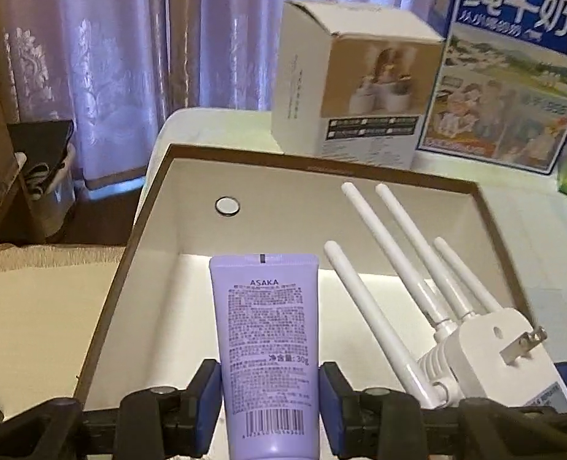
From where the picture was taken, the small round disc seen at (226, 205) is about 14.7 in away.
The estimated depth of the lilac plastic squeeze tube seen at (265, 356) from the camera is 5.8 in.
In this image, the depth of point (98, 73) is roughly 54.7 in.
